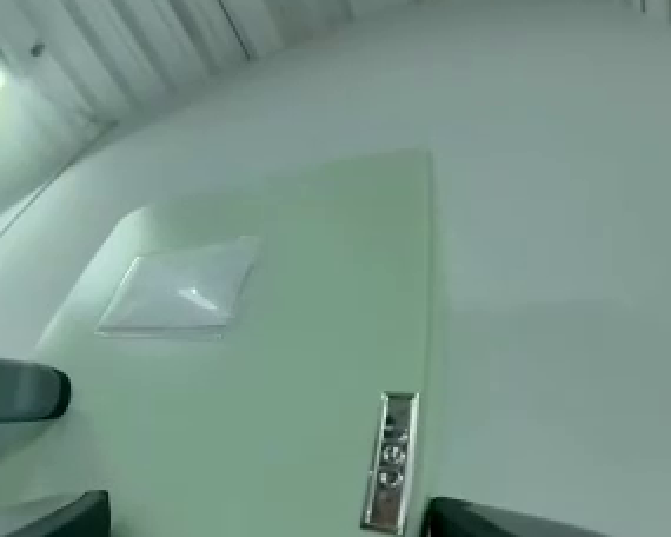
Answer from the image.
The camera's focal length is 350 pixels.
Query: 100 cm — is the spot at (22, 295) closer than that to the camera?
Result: Yep
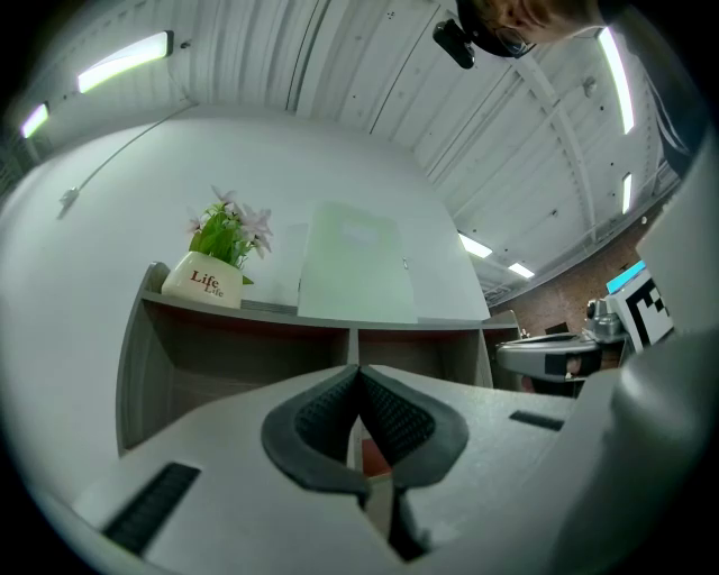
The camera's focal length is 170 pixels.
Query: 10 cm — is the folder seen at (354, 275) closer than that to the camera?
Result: Nope
